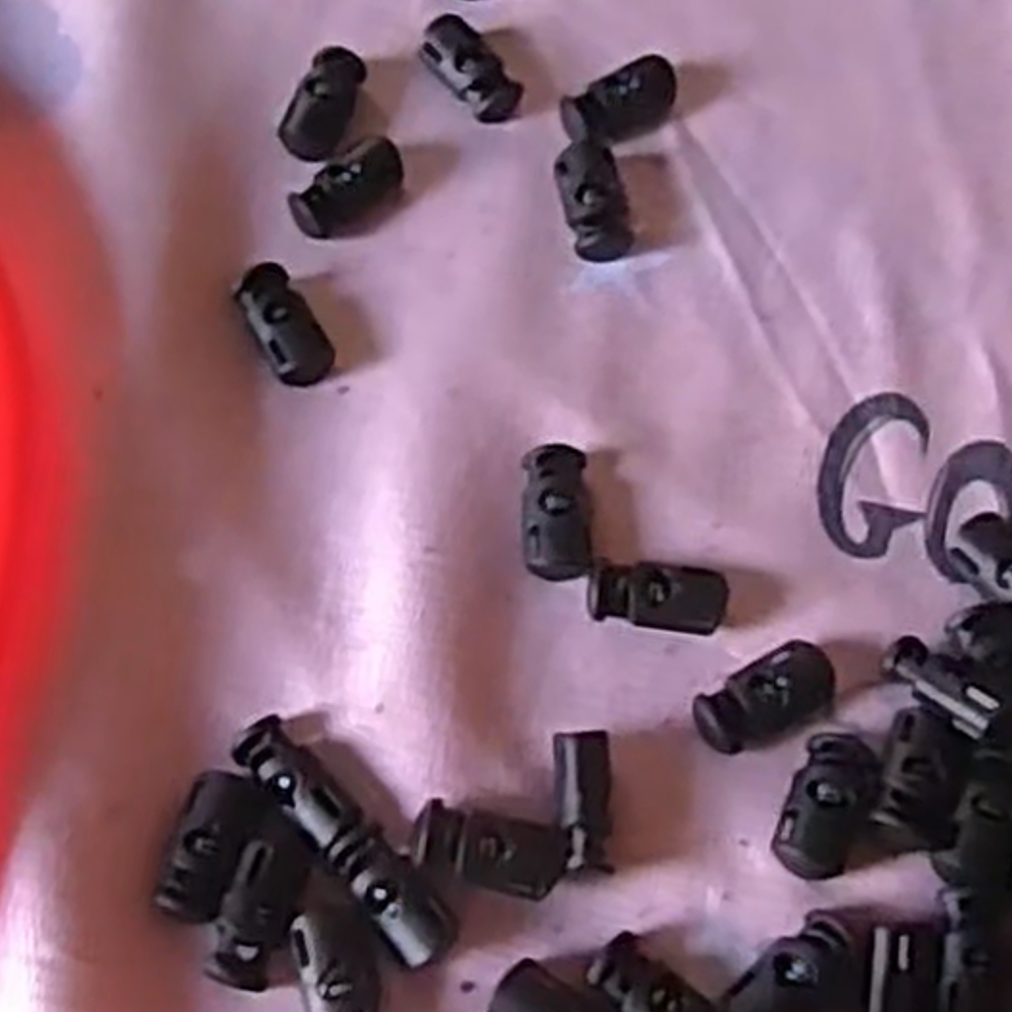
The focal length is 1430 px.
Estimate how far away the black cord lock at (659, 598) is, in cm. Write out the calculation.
Edges: (587, 590), (730, 604)
Real span ≈ 2.9 cm
Span in pixels = √((730 - 587)² + (604 - 590)²) = 144 px
Depth = focal length · real span / span in pixels = 1430 · 2.9 / 144 = 28.8 cm
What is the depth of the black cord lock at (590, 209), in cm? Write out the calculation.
Edges: (578, 140), (610, 264)
Real span ≈ 2.9 cm
Span in pixels = √((610 - 578)² + (264 - 140)²) = 128 px
Depth = focal length · real span / span in pixels = 1430 · 2.9 / 128 = 32.4 cm
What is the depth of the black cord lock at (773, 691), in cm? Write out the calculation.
Edges: (700, 738), (833, 662)
Real span ≈ 3.1 cm
Span in pixels = √((833 - 700)² + (738 - 662)²) = 153 px
Depth = focal length · real span / span in pixels = 1430 · 3.1 / 153 = 29.0 cm
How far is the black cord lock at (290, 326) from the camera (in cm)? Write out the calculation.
Edges: (248, 268), (317, 386)
Real span ≈ 3.0 cm
Span in pixels = √((317 - 248)² + (386 - 268)²) = 137 px
Depth = focal length · real span / span in pixels = 1430 · 3.0 / 137 = 31.3 cm
